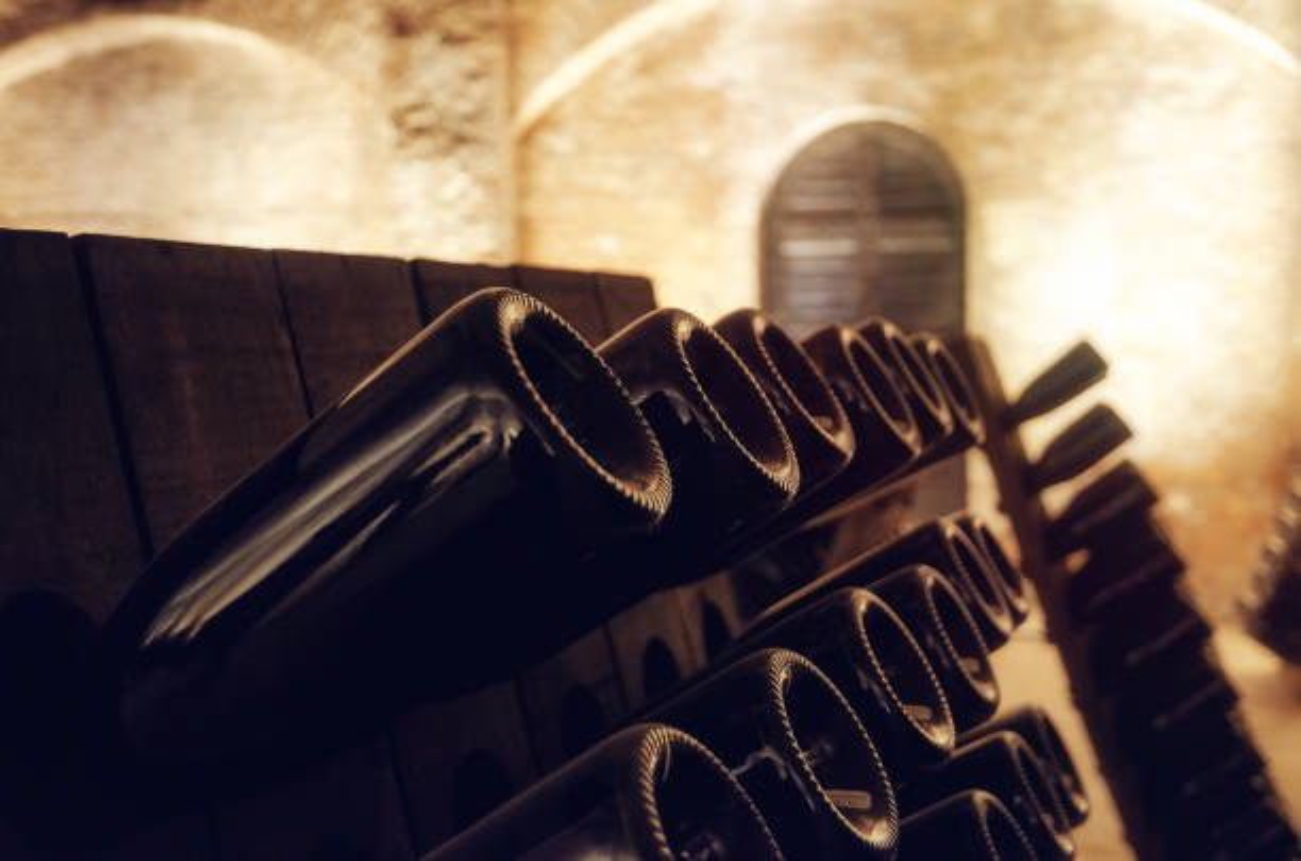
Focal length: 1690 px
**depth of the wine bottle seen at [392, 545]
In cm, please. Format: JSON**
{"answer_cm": 52.3}

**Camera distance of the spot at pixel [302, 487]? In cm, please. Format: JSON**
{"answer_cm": 53.8}

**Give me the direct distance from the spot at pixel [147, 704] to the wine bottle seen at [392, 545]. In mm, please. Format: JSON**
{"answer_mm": 98}

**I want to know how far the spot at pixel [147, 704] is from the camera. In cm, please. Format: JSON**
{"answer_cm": 54.1}

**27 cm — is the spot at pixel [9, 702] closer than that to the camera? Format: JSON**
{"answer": false}

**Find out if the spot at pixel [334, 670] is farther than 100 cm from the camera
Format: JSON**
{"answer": false}

